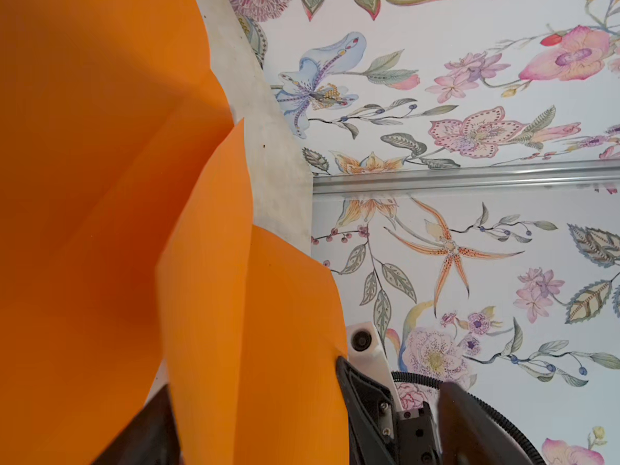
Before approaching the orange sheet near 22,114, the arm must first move 12.0 centimeters to the left and 5.3 centimeters up.
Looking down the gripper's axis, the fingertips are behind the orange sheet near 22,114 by 8.3 centimeters.
